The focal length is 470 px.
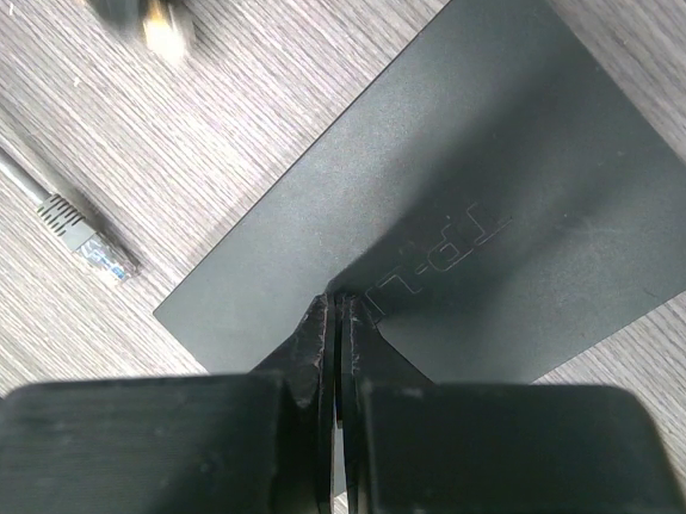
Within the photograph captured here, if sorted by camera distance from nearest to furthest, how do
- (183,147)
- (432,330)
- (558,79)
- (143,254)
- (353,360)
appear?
(353,360) < (558,79) < (432,330) < (183,147) < (143,254)

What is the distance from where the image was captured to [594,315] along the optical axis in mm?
135

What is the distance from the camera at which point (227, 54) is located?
0.522 feet

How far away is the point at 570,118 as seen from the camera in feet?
0.39

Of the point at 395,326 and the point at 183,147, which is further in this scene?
the point at 183,147

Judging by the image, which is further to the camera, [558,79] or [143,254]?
[143,254]

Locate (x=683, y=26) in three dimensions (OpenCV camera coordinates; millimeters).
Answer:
(93, -63, 124)

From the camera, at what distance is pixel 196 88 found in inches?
6.54

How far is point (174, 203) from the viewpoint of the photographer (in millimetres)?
184

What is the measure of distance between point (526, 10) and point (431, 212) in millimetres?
56

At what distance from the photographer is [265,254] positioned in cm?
15.2

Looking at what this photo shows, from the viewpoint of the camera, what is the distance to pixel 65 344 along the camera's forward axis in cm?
22.6

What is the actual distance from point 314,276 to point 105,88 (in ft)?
0.36

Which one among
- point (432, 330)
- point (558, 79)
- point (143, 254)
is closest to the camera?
point (558, 79)

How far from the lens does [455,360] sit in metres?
0.15

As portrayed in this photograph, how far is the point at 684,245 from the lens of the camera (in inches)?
4.86

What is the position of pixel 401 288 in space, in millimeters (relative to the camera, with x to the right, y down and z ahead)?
(18, 10, 144)

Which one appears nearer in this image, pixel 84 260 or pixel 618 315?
pixel 618 315

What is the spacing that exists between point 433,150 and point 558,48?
39mm

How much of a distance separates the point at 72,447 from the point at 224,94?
151mm

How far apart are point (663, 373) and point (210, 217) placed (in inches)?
6.77

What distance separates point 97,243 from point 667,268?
20.0 cm

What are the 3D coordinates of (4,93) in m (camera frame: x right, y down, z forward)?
(-0.136, -0.066, 0.188)
